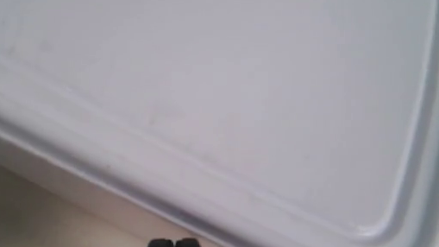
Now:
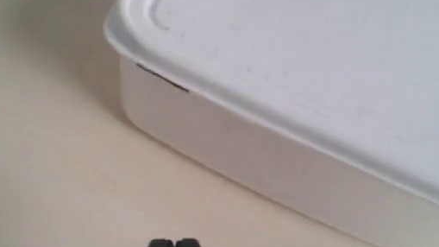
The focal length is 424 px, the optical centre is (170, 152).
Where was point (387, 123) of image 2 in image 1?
out of view
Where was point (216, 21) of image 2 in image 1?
out of view
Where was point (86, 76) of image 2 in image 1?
out of view
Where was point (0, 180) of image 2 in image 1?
out of view
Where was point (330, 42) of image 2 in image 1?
out of view
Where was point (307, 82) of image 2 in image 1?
out of view
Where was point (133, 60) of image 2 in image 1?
out of view
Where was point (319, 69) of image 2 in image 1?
out of view
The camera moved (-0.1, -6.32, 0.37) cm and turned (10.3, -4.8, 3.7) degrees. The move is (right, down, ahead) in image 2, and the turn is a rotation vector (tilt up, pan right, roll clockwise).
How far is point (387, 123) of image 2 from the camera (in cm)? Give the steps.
Same point in image 1: out of view, so can't triangulate
Depth ≈ 17.3 cm
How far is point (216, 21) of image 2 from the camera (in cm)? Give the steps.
Same point in image 1: out of view, so can't triangulate
Depth ≈ 18.7 cm
